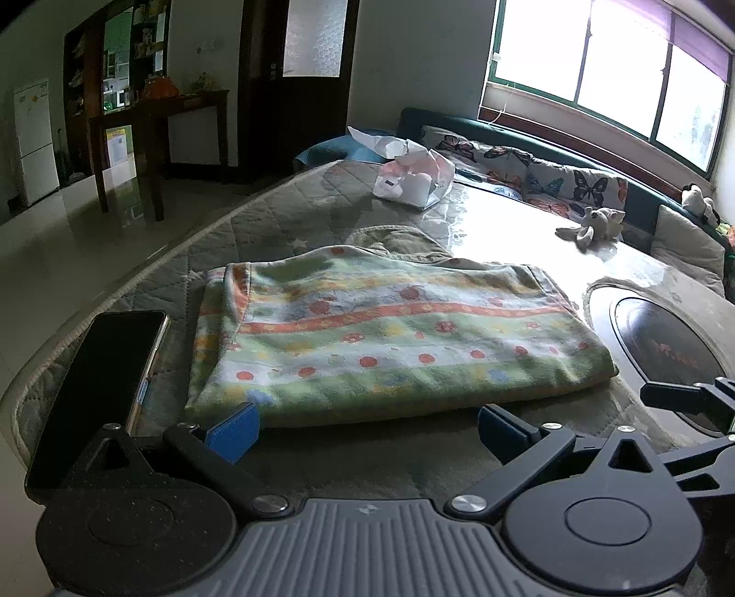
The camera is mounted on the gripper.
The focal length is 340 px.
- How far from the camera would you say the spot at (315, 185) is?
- 498 millimeters.
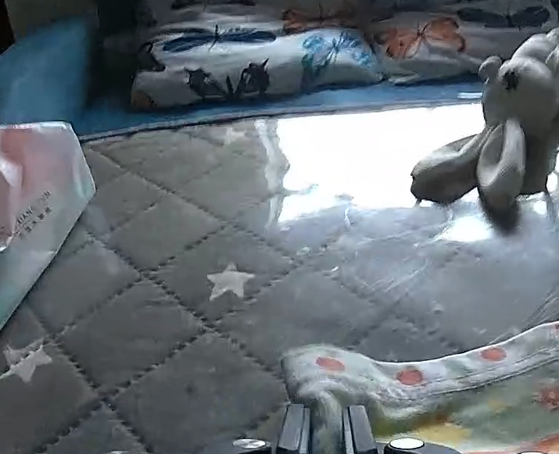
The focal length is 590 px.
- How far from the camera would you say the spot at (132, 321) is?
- 252 millimeters.
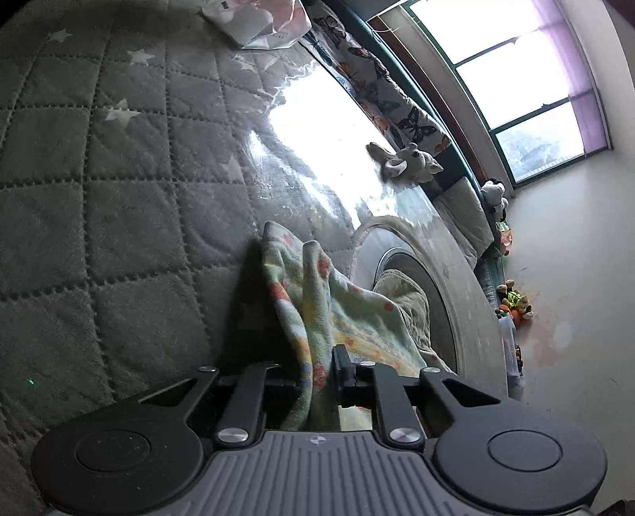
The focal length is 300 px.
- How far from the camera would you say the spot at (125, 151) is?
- 125 millimeters.
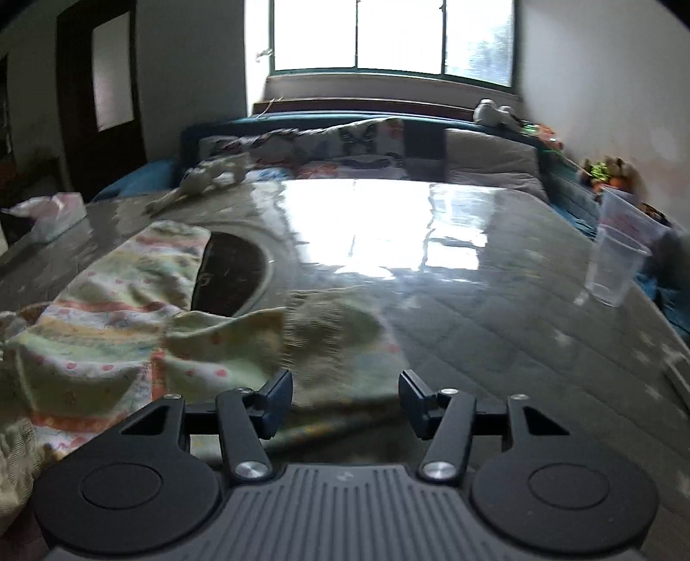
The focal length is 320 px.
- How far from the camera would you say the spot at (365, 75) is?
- 1965 millimeters.
